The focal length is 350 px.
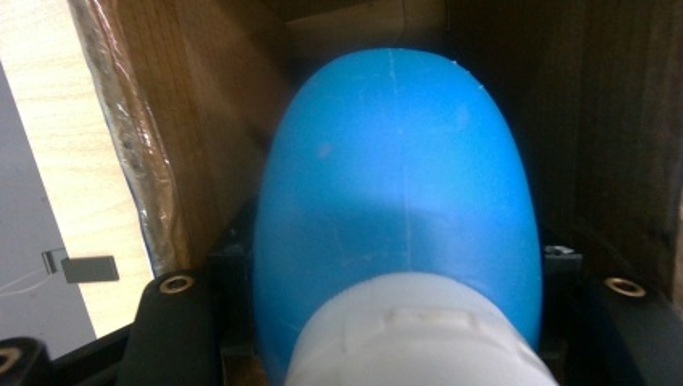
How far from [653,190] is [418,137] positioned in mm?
44

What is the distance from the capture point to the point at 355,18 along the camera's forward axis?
207 millimetres

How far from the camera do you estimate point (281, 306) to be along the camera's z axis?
7.2cm

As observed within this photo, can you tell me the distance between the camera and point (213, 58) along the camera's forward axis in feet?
0.274

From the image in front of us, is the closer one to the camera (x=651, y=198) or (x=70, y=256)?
(x=651, y=198)

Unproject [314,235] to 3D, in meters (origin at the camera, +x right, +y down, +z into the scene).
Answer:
(-0.005, 0.008, 0.069)

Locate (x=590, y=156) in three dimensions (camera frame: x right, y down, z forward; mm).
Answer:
(51, -8, 72)

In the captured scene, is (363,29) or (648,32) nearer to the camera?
(648,32)

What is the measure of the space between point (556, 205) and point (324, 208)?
55mm

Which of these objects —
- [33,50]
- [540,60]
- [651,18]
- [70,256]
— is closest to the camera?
[651,18]

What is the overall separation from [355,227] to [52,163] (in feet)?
0.966

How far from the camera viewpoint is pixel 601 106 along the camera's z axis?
0.076 m

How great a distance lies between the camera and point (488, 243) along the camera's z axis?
2.66 inches

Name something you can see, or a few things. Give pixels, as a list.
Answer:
- white ribbed collar [419,333]

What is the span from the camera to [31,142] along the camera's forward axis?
0.258 m

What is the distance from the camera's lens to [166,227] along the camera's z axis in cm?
6.5

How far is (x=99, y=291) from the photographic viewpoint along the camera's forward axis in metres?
0.285

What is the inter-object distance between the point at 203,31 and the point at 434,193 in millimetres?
63
